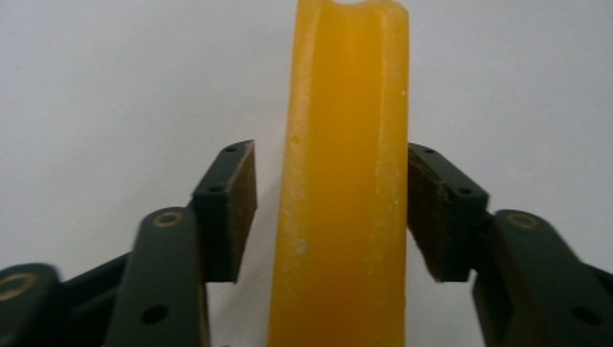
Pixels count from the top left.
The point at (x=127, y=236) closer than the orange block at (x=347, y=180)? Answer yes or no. No.
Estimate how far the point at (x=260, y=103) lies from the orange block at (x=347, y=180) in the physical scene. 80 mm.
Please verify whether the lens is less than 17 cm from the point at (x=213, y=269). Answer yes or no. Yes.
